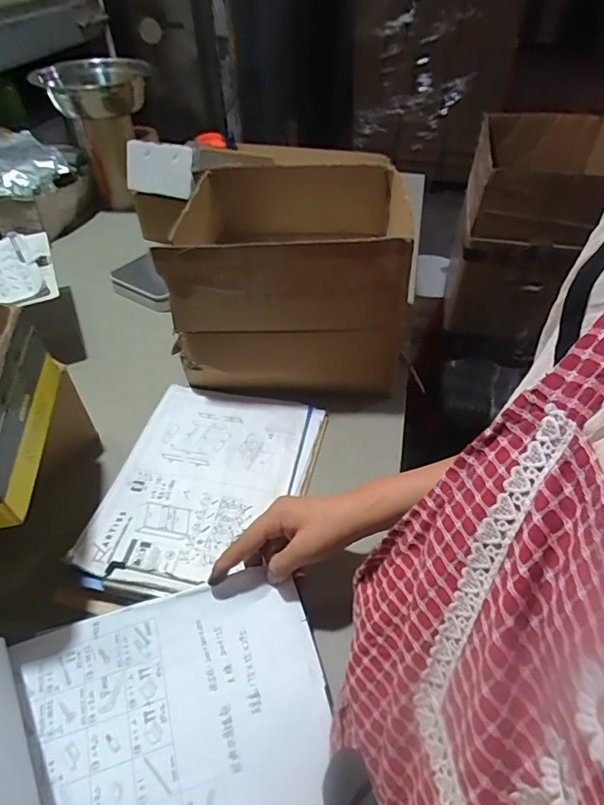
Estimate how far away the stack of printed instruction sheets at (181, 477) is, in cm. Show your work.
Opposite edges: (258, 398), (138, 594)
Physical size ≈ 28.3 cm
Size in the image = √((258 - 138)² + (594 - 398)²) = 230 px
Focal length ≈ 470 px
Depth = focal length × physical size / size in the image = 470 × 28.3 / 230 = 57.8 cm
